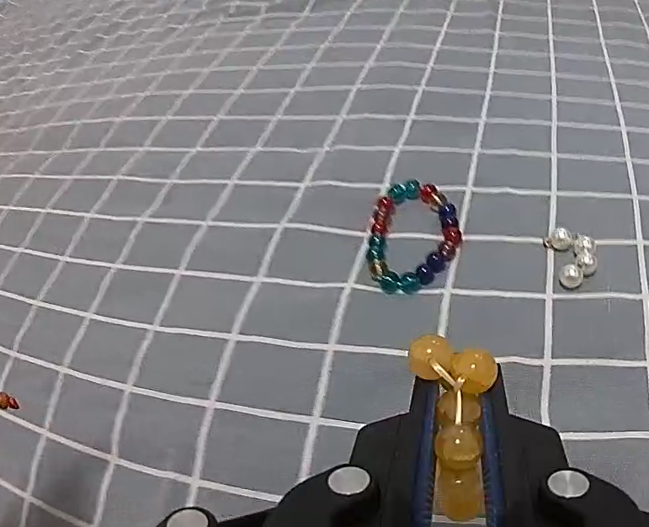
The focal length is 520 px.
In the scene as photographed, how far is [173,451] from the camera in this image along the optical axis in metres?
0.222

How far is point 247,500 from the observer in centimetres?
20.3

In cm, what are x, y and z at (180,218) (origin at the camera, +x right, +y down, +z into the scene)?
(-9.2, -2.7, 32.1)

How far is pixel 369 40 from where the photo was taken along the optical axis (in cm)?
43.7

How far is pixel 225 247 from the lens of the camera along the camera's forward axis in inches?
11.66

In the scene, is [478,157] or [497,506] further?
[478,157]

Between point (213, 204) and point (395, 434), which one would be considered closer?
point (395, 434)

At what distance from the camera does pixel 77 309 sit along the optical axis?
0.948ft

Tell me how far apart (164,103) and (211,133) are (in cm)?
8.2

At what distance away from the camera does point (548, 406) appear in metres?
0.200

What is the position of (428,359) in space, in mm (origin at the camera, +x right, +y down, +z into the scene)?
(23, 22, 115)

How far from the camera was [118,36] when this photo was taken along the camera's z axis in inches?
22.06

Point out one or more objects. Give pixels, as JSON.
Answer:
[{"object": "colored bead bracelet", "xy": [416, 236]}]

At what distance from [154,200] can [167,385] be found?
0.141 m

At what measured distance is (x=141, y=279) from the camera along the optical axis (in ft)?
0.963

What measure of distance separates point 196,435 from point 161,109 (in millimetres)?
292

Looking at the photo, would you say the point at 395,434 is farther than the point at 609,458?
No
